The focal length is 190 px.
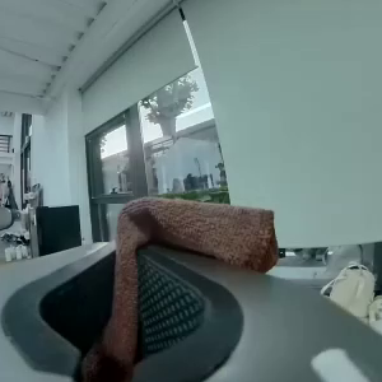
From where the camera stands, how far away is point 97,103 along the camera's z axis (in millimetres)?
1907

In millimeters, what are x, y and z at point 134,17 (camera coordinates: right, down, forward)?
(-411, -1531, 1219)

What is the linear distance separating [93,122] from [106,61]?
29.92 inches

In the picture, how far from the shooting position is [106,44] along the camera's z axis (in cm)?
144.6

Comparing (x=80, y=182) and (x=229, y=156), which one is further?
(x=80, y=182)

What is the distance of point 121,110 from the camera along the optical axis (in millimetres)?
1666

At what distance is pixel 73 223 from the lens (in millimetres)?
1545

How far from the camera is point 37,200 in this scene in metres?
2.903

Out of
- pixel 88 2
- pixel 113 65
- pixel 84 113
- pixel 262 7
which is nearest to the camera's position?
pixel 262 7

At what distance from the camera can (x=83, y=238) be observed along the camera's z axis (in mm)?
2125

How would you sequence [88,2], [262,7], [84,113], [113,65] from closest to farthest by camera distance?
[262,7] < [88,2] < [113,65] < [84,113]

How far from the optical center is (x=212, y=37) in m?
1.066

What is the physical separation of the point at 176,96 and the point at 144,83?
35.7 cm

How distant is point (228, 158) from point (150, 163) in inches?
29.70

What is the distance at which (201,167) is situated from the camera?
4.474 ft

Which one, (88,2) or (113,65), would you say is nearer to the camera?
(88,2)

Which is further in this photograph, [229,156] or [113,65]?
[113,65]

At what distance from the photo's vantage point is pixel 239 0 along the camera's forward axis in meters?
0.902

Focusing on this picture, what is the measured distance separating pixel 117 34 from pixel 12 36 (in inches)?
50.29

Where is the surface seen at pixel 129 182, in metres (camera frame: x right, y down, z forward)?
(-0.601, -0.070, 1.837)

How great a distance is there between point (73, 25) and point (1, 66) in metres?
1.260

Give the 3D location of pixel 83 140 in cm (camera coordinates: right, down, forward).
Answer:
(-138.9, -62.9, 217.3)

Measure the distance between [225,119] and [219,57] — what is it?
40.9cm
